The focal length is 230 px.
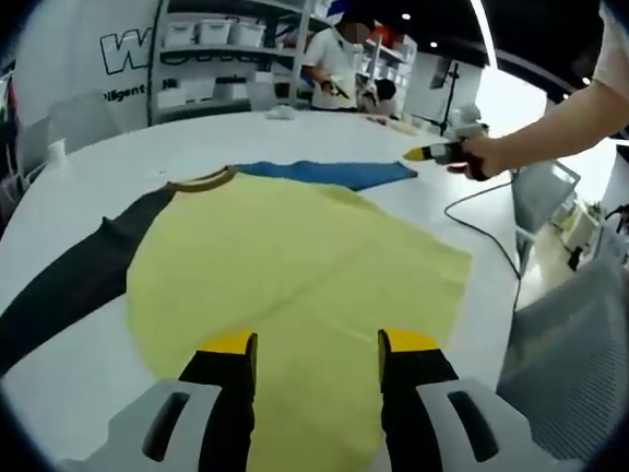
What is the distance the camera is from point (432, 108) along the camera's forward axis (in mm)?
3871

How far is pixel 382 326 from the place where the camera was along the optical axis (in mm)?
193

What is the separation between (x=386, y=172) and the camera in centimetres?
51.8

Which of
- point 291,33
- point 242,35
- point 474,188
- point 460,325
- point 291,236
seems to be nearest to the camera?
point 460,325

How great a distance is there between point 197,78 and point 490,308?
2886mm

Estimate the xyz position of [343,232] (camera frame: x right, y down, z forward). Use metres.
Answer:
(0.037, -0.005, 0.298)

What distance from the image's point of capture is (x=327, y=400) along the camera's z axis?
0.442 feet

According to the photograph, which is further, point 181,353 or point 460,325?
point 460,325

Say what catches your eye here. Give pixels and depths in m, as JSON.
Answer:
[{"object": "garment", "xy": [297, 282], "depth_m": 0.222}]

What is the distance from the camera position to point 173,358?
0.445 ft

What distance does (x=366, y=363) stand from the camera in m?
0.16

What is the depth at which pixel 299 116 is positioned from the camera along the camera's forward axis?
1043 millimetres

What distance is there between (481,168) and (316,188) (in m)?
0.33

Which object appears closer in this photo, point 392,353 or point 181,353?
point 392,353

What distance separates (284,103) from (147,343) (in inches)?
101.14

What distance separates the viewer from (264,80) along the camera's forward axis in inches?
77.39

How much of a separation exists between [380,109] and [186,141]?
5.551 ft

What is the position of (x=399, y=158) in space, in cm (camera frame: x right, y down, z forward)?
(25.8, -23.4, 64.8)
